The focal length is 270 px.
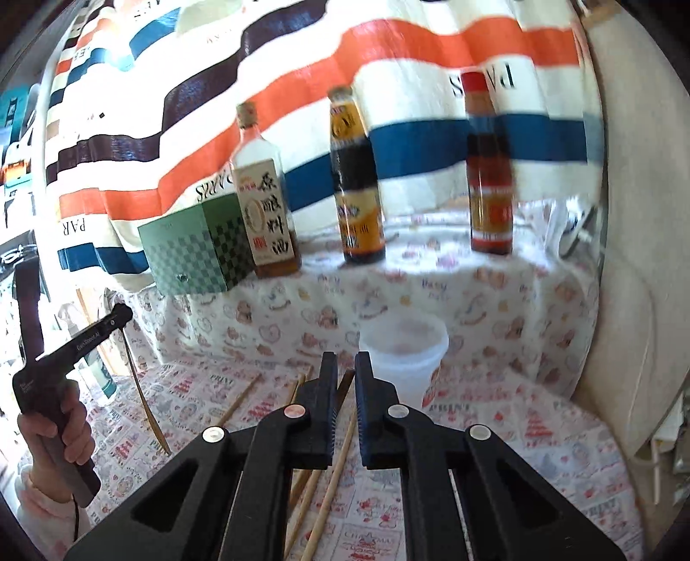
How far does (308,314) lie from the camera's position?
0.366 metres

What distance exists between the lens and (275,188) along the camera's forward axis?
0.320m

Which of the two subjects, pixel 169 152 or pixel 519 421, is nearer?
pixel 519 421

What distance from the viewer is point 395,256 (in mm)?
365

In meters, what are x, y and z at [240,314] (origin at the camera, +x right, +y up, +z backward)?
(-0.162, -0.037, -0.386)

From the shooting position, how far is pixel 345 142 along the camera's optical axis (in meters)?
0.290

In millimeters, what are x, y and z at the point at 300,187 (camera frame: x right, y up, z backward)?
(-66, 154, -368)

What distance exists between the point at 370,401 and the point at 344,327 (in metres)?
0.280

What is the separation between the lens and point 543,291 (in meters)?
0.266

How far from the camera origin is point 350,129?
11.18 inches

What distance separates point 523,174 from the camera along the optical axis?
0.824 feet

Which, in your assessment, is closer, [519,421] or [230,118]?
[519,421]

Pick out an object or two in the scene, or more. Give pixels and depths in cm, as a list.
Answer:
- cup [403, 358]: 24.3 cm
- chopstick [330, 493]: 20.3 cm

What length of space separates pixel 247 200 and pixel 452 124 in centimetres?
28.7

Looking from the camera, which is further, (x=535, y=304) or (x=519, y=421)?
(x=535, y=304)

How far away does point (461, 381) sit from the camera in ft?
1.057

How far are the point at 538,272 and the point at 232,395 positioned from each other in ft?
1.512

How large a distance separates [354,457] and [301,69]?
49.5 cm
